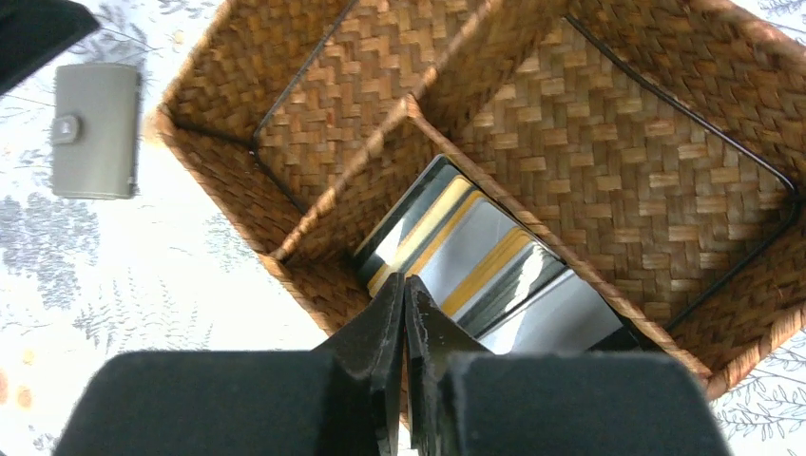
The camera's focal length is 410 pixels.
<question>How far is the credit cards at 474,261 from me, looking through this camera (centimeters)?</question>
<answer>21.8 cm</answer>
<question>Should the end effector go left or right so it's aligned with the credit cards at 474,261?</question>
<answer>Right</answer>
